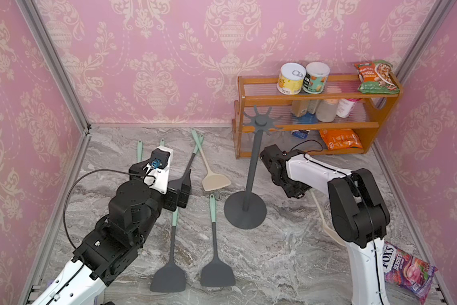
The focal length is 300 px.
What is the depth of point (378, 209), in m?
0.590
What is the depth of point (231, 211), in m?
0.983
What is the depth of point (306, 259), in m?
0.886
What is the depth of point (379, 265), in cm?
61.1
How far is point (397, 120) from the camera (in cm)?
110.9
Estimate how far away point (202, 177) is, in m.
1.064
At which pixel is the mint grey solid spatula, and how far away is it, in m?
(219, 273), 0.835 m
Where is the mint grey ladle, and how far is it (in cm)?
(170, 277), 85.5 cm
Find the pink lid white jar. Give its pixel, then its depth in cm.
(327, 109), 100.7 cm
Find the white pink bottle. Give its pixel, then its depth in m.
(345, 105), 0.985 m
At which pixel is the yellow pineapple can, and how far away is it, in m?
(290, 82), 0.874 m
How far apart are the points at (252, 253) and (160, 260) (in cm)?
27.3
